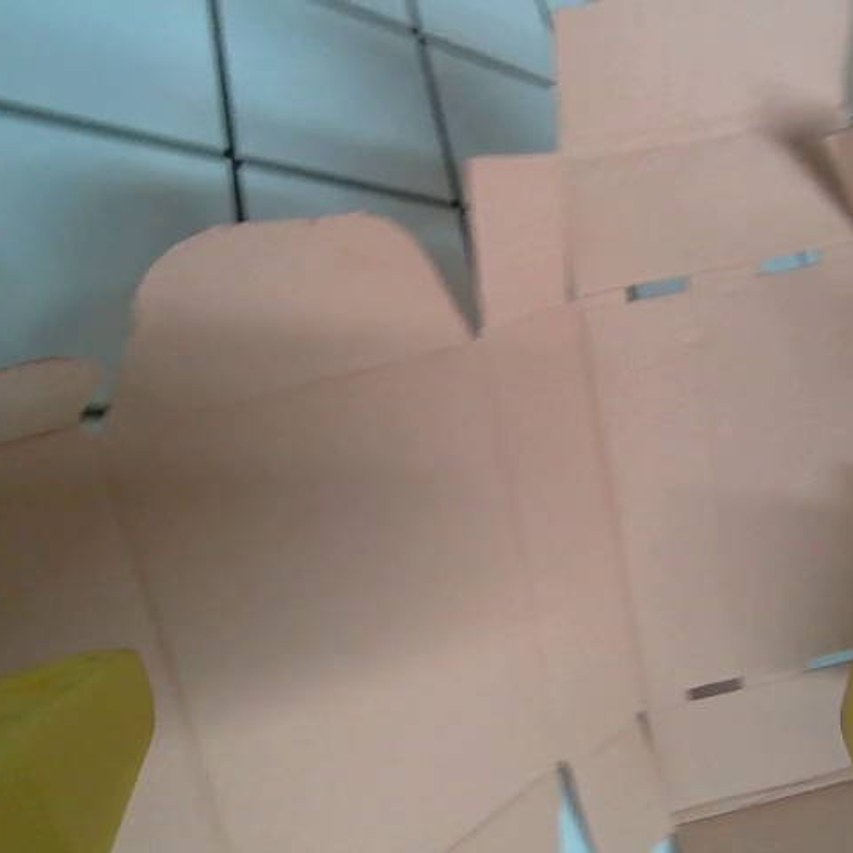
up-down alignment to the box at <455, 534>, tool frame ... 4.5 cm down
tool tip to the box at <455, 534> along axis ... 10.0 cm
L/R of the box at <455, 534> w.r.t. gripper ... left
